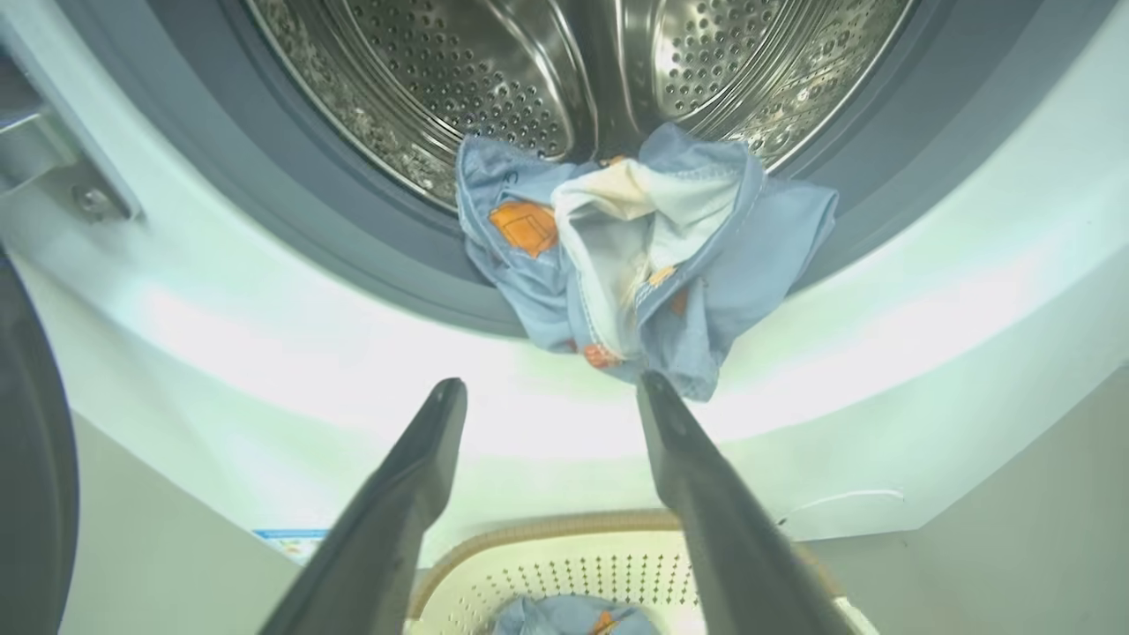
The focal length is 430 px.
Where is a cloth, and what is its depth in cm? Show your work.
Position in the image: (645, 252)
Opposite edges: (457, 173), (781, 300)
Span in pixels = sqrt((781 - 457)^2 + (300 - 173)^2) = 348 px
Real span: about 15.6 cm
Depth = focal length * real span / span in pixels = 430 * 15.6 / 348 = 19.3 cm
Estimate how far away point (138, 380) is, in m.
0.197
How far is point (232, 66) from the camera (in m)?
0.152
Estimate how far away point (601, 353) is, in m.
0.178
